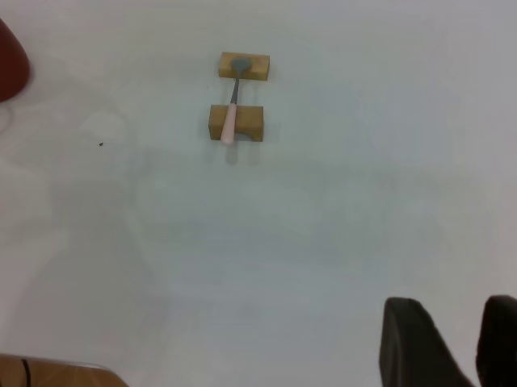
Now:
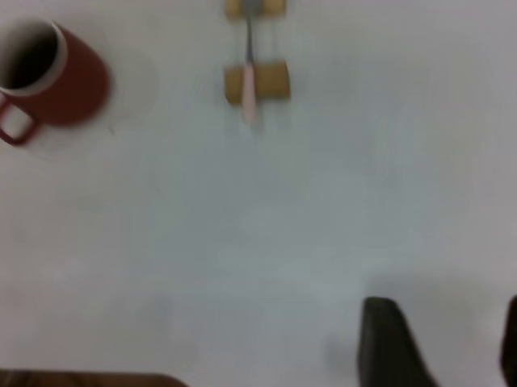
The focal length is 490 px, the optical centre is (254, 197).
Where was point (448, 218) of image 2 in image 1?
[388, 249]
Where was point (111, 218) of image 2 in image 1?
[83, 213]
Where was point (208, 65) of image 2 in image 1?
[196, 106]
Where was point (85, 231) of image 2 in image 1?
[55, 221]
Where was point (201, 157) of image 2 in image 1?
[178, 174]
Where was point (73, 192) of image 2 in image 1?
[52, 187]
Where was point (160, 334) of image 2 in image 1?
[108, 321]
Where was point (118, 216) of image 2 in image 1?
[90, 212]
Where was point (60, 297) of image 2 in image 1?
[15, 277]
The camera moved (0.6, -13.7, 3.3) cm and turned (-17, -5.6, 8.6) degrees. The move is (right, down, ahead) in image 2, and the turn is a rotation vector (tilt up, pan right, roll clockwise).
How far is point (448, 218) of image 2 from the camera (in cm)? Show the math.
In image 1: (388, 249)
Lens distortion: small
Corrected for the turn = (388, 249) rotated by (17, 5.6, -8.6) degrees = (440, 76)
Disparity in y = 76 − 218 = -142 px
Pixels from centre = 76 − 197 = -121 px
Depth = (focal length × move down − pixels from centre × move ahead) ÷ disparity = (490 × (-13.7) − (-121) × 3.3) ÷ (-142) = (-6713 − (-399.3)) ÷ (-142) = -6313.7 ÷ (-142) = 44.5 cm
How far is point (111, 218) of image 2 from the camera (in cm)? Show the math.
In image 1: (83, 213)
Lens distortion: small
Corrected for the turn = (83, 213) rotated by (17, 5.6, -8.6) degrees = (125, 89)
Disparity in y = 89 − 218 = -129 px
Pixels from centre = 89 − 197 = -108 px
Depth = (focal length × move down − pixels from centre × move ahead) ÷ disparity = (490 × (-13.7) − (-108) × 3.3) ÷ (-129) = (-6713 − (-356.4)) ÷ (-129) = -6356.6 ÷ (-129) = 49.3 cm
